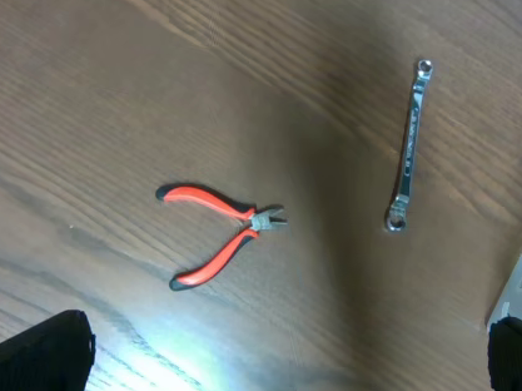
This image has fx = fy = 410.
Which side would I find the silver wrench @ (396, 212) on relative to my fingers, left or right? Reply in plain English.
Right, as far as I can tell.

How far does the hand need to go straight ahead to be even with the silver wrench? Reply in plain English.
Approx. 25.1 centimeters.

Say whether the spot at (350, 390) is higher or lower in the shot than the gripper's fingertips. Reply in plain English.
In the shot, the spot at (350, 390) appears lower than the gripper's fingertips.

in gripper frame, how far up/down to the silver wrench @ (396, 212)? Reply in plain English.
Move the gripper 10.6 centimeters down.

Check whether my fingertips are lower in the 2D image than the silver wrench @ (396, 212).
Yes.

